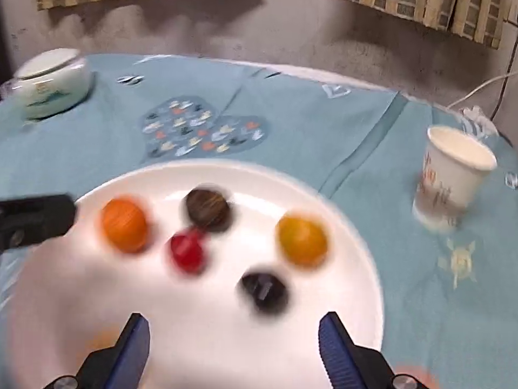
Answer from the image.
A vertical partition drawn in the image halfway between the paper cup @ (457, 160) and the speckled yellow fruit @ (301, 238) splits the picture in two. Which part holds the paper cup @ (457, 160): left or right? right
Suppose the paper cup @ (457, 160) got nudged directly away from the speckled yellow fruit @ (301, 238). Would it move to the right or left in the image? right
A caption banner slides in from one edge of the photo. From which edge, top or bottom, must it come to cover the paper cup @ (457, 160) before the speckled yellow fruit @ (301, 238)? top
If a horizontal line sweeps down the photo from its top edge, which would it touch first, the paper cup @ (457, 160) or the speckled yellow fruit @ (301, 238)? the paper cup
